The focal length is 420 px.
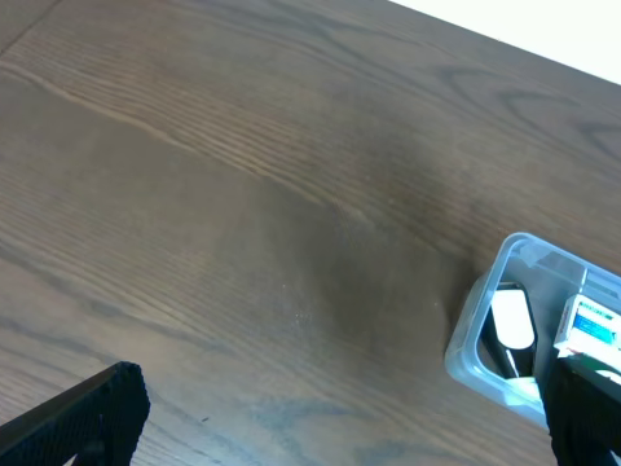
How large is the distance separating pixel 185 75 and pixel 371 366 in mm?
417

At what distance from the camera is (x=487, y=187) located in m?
0.487

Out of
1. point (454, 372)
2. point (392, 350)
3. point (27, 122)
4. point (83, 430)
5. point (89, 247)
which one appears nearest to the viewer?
point (83, 430)

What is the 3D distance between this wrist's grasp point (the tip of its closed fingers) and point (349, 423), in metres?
0.325

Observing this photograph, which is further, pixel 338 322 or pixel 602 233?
pixel 602 233

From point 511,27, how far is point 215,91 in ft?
1.347

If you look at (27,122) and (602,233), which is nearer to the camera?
(602,233)

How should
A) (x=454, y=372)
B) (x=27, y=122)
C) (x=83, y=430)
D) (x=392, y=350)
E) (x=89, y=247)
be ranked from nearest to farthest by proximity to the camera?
1. (x=83, y=430)
2. (x=454, y=372)
3. (x=392, y=350)
4. (x=89, y=247)
5. (x=27, y=122)

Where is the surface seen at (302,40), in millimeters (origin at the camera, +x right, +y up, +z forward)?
(-11, 260, 569)

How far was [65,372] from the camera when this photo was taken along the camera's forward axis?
1.313 ft

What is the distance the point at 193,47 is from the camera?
0.559 metres

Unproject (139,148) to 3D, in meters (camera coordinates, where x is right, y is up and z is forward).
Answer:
(-0.197, 0.098, 0.496)

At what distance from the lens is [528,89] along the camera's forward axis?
1.794ft

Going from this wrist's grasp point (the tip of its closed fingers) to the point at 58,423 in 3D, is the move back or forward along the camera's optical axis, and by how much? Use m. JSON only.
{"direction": "back", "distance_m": 0.021}

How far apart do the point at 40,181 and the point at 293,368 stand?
34.4cm

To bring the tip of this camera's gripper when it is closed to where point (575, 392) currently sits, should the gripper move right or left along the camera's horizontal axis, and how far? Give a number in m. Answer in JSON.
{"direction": "right", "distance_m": 0.045}

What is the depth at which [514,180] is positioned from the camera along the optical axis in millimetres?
491

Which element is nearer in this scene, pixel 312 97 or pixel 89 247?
pixel 89 247

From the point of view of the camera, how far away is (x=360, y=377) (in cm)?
40.2

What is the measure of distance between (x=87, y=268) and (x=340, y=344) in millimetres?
269

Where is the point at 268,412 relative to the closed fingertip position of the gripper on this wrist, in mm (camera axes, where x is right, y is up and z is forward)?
(-43, -131, 294)

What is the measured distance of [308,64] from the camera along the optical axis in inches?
21.75

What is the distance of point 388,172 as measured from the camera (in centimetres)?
49.1

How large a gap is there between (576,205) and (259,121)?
0.394m

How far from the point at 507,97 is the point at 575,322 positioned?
0.316 meters

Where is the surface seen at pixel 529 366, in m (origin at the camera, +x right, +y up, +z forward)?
(0.204, -0.124, 0.376)

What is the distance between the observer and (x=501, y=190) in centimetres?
48.5
